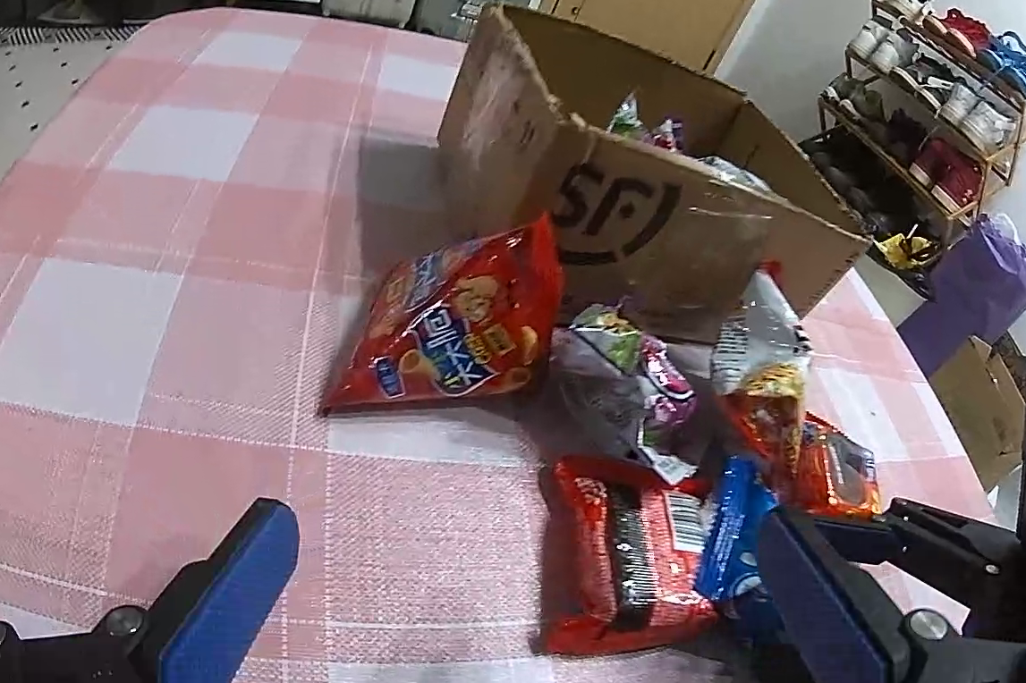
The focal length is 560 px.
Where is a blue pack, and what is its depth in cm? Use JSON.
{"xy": [731, 546], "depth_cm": 22.6}
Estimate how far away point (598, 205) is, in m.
0.266
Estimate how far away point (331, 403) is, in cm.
23.6
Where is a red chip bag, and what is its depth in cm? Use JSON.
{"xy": [453, 332], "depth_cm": 22.9}
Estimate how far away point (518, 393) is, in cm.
29.2
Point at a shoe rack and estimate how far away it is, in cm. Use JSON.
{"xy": [945, 81], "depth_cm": 147.6}
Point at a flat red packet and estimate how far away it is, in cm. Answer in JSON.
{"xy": [623, 555], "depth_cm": 21.2}
